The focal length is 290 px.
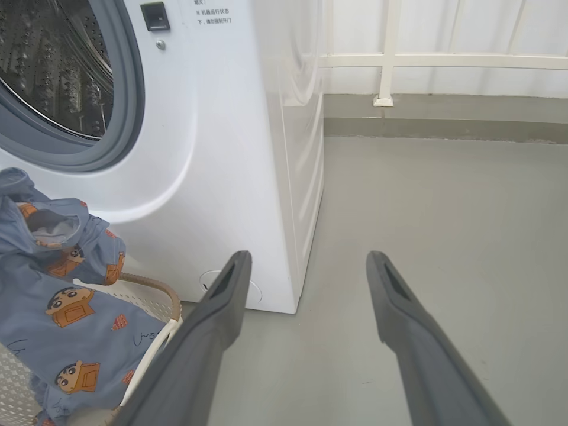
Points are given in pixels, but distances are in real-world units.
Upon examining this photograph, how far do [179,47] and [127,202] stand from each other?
0.782ft

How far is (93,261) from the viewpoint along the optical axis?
31.6cm

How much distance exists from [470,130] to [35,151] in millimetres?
1097

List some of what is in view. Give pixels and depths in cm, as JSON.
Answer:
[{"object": "clothes", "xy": [39, 284], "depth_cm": 29.6}, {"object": "basket", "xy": [157, 296], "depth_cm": 45.5}, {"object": "white railing", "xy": [453, 58], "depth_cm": 89.3}]

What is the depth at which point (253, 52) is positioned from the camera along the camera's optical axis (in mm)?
232

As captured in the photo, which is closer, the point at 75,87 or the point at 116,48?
the point at 116,48

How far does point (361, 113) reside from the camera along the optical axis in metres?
0.993

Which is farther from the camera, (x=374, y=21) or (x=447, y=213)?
(x=374, y=21)

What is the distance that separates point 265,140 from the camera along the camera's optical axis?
280 millimetres

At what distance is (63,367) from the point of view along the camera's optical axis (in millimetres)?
334

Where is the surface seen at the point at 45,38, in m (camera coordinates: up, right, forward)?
(0.336, -0.458, 0.560)

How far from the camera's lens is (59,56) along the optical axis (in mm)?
579

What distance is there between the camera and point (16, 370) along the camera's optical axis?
0.436m

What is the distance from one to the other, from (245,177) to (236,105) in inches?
3.13

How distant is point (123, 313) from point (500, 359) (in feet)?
1.758

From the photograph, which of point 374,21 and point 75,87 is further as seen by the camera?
point 374,21

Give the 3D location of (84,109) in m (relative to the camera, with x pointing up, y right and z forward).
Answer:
(0.195, -0.376, 0.562)

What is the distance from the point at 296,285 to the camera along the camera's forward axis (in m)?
0.465
